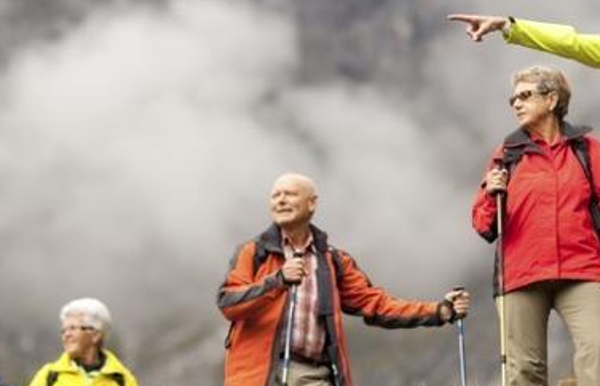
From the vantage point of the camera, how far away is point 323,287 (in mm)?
9668

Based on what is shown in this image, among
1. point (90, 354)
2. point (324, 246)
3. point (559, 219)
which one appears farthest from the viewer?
point (90, 354)

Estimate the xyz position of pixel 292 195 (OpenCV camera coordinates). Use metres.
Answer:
(-0.06, 0.02, 9.77)

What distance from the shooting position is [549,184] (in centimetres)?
864

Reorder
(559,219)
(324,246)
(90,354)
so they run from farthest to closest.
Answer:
(90,354) → (324,246) → (559,219)

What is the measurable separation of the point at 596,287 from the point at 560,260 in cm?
32

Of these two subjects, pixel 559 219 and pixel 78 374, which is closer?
pixel 559 219

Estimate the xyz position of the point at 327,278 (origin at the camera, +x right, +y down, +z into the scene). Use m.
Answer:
(0.23, 0.71, 9.73)

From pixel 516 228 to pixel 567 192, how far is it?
0.47 m

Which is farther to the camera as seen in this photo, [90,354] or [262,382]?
[90,354]

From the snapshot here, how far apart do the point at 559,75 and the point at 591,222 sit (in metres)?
1.23

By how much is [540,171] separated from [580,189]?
0.35 m

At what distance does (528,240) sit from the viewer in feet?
28.0

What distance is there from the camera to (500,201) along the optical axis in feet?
28.4

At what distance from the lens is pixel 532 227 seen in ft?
28.1

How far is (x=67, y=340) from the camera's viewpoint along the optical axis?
1168 centimetres

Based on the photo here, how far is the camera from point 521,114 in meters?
8.91

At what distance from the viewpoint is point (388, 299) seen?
32.6ft

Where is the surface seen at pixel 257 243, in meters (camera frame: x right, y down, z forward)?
(-0.35, 0.42, 9.76)

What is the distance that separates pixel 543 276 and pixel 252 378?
2492 mm

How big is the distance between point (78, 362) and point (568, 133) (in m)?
5.59

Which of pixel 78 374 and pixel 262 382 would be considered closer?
pixel 262 382

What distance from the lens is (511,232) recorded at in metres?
8.75
